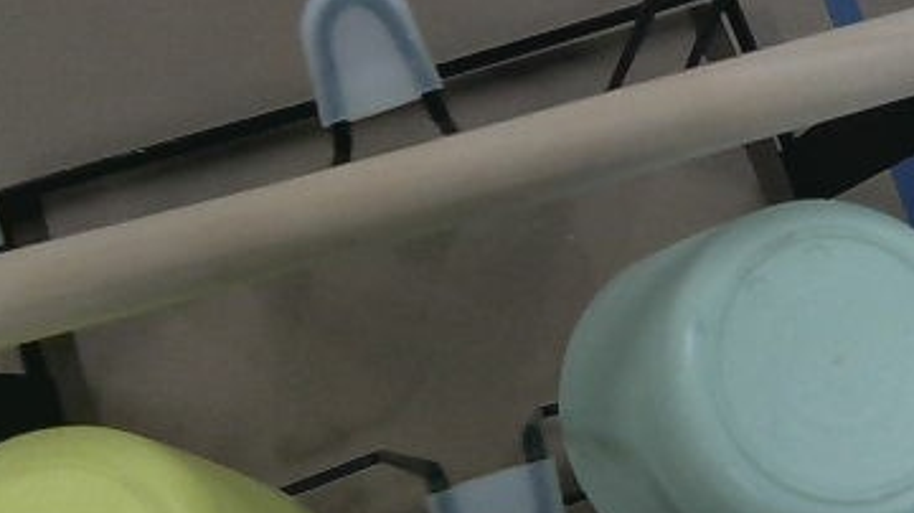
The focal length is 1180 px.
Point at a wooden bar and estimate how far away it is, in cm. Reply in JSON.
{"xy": [453, 176], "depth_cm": 17.6}
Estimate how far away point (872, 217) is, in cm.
20.6
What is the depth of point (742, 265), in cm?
19.9
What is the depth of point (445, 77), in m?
0.36
